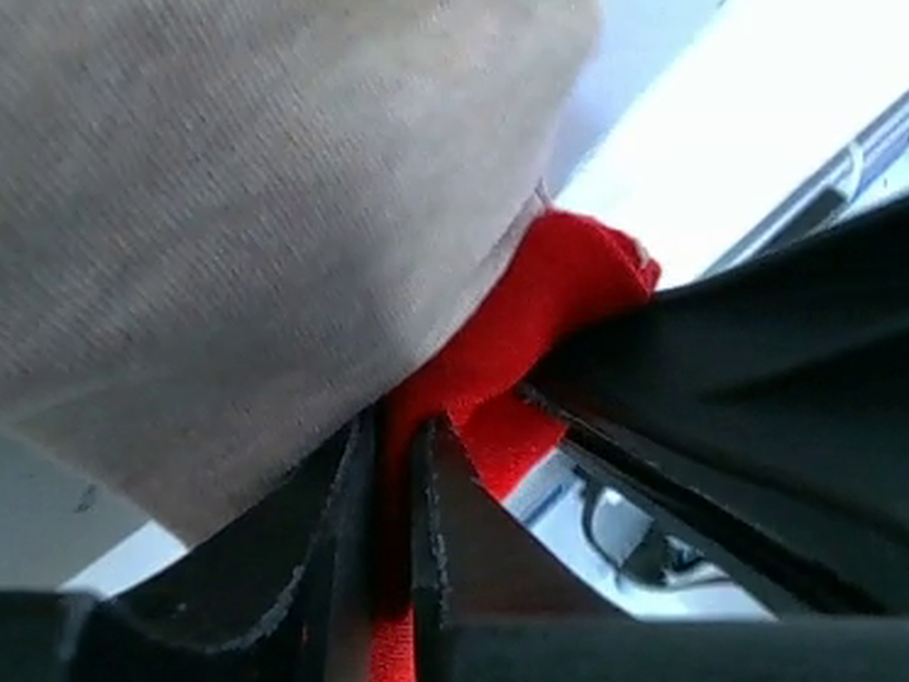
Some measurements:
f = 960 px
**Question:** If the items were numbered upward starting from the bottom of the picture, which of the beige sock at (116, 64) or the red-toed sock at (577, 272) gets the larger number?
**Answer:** the beige sock

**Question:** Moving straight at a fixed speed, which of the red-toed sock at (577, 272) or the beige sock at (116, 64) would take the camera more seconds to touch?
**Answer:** the red-toed sock

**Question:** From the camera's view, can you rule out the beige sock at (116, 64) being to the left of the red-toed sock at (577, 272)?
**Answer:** no

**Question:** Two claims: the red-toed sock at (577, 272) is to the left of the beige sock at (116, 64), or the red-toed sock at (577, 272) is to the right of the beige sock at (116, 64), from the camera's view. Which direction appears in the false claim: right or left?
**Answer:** left

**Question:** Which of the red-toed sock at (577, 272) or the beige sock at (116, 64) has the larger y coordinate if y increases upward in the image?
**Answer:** the beige sock

